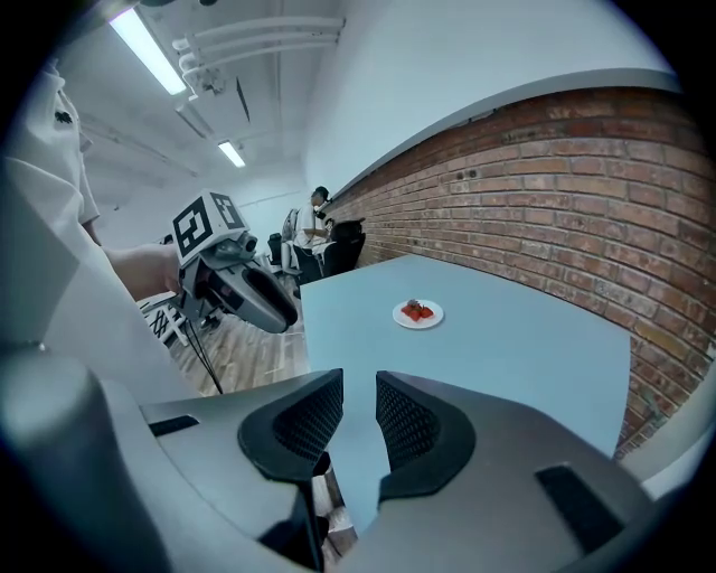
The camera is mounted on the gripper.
<question>depth from camera for the plate @ 432,322</question>
<answer>17.0 in</answer>
<question>What's the z-distance of the surface at 299,357 from the camera?</question>
<answer>56.1 in</answer>
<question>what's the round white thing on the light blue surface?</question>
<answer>It's a plate with some red pieces on it.</answer>
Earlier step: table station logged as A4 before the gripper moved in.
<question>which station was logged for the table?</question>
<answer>Station A4</answer>
<question>Camera-to-surface at 361,170 range?</question>
<answer>45.9 in</answer>
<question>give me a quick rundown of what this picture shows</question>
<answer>A wide-angle gripper view of a light blue table with a white plate of red pieces on it, next to a brick wall, with a second gripper held at the left and people in the background.</answer>
<question>What's the depth to the surface at 301,433?</question>
<answer>2.5 in</answer>
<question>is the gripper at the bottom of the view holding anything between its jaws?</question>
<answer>No, there's nothing between its jaws.</answer>
